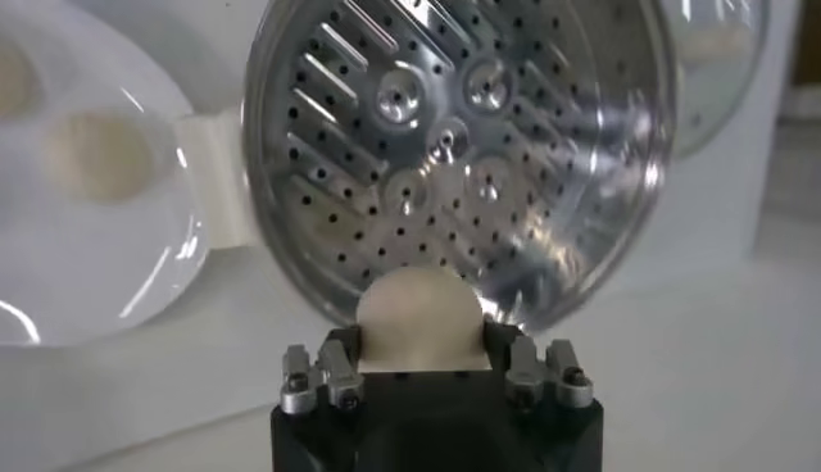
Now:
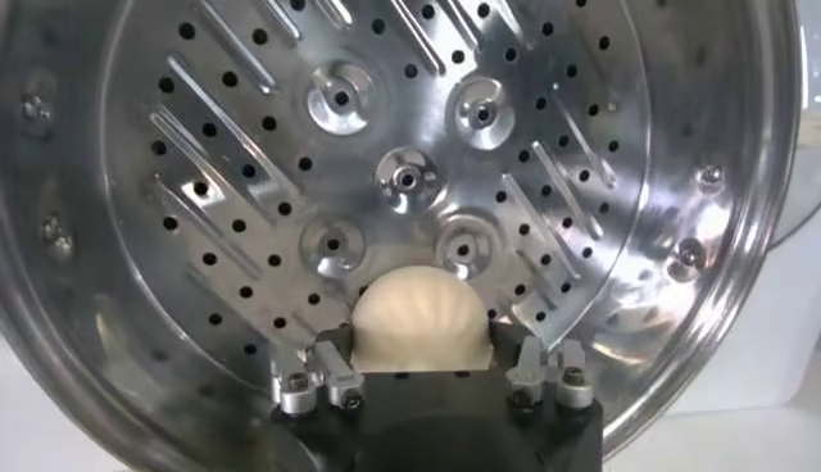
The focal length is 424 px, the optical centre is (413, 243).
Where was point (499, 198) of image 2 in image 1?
[506, 140]
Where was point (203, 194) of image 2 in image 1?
[323, 176]
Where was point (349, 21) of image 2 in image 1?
[395, 46]
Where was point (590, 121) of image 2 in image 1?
[556, 77]
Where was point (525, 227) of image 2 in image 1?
[526, 156]
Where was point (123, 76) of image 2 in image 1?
[271, 113]
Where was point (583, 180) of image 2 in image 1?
[558, 115]
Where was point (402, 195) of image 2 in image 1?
[444, 152]
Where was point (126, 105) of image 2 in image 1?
[274, 130]
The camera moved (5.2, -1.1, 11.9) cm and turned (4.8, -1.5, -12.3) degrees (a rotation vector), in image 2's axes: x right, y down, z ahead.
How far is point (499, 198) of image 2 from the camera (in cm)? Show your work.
Match in image 1: (506, 140)
Lens distortion: small
With the camera's turn undone = (506, 140) rotated by (-4.8, 1.5, 12.3) degrees = (532, 199)
Parallax in x = 532 - 499 = 33 px
Pixels from centre = 532 - 413 = 119 px
Depth = (focal length × move right - pixels from centre × move ahead) / parallax = (424 × 5.2 - 119 × 11.9) / 33 = (2204.8 - 1416.1) / 33 = 788.7 / 33 = 23.9 cm
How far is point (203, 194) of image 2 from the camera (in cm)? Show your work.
Match in image 1: (323, 176)
Lens distortion: small
With the camera's turn undone = (323, 176) rotated by (-4.8, 1.5, 12.3) degrees = (348, 196)
Parallax in x = 348 - 203 = 145 px
Pixels from centre = 348 - 413 = -65 px
Depth = (focal length × move right - pixels from centre × move ahead) / parallax = (424 × 5.2 - (-65) × 11.9) / 145 = (2204.8 - (-773.5)) / 145 = 2978.3 / 145 = 20.5 cm
